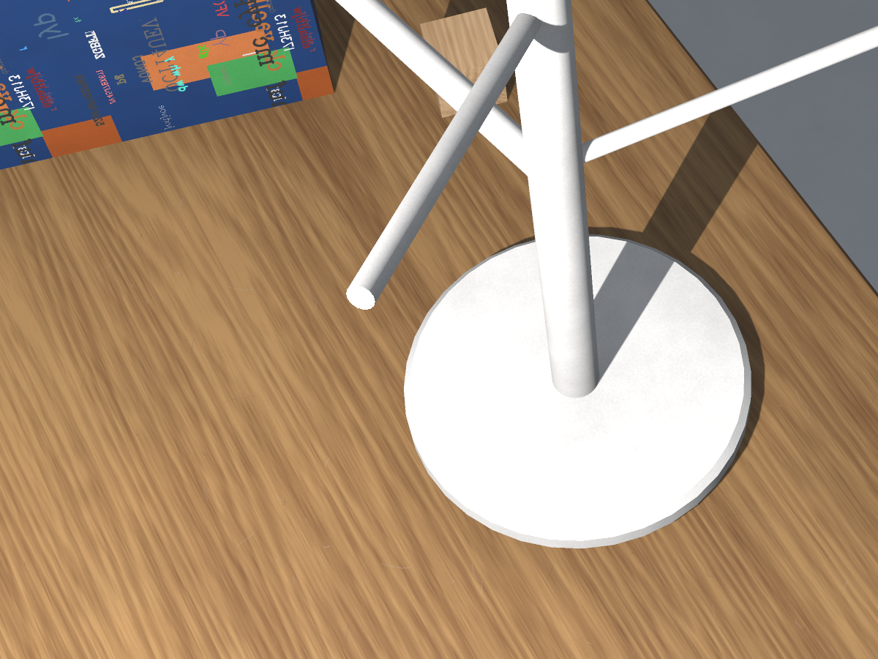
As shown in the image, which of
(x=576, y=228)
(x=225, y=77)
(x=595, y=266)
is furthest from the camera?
(x=225, y=77)

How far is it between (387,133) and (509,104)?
0.193 feet

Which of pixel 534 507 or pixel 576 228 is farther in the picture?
pixel 534 507

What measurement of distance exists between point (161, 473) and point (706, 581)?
235 millimetres

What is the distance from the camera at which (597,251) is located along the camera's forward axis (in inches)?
32.51

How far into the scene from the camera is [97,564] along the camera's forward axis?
0.793m

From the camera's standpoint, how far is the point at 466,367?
804 mm

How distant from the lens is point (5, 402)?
83.7cm

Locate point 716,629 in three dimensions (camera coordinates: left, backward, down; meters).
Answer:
(-0.110, -0.749, 0.119)

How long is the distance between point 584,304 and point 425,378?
0.332ft

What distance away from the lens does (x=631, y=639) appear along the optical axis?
2.465 feet

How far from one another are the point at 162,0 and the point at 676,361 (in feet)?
0.889

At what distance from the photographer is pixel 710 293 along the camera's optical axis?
80.9cm

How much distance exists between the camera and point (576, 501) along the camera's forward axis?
2.520ft

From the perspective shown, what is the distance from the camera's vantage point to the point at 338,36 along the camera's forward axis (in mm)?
919

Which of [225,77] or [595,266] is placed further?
[225,77]

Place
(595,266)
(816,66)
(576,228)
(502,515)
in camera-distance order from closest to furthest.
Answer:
(816,66)
(576,228)
(502,515)
(595,266)

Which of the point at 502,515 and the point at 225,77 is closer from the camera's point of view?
the point at 502,515

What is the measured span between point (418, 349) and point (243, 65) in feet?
0.539

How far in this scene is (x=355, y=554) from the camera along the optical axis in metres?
0.782

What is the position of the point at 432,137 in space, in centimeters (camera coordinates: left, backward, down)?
(0.3, -88.3, -9.0)

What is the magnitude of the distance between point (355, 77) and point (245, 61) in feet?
0.201

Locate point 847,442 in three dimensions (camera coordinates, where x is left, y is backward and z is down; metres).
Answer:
(-0.169, -0.783, 0.047)
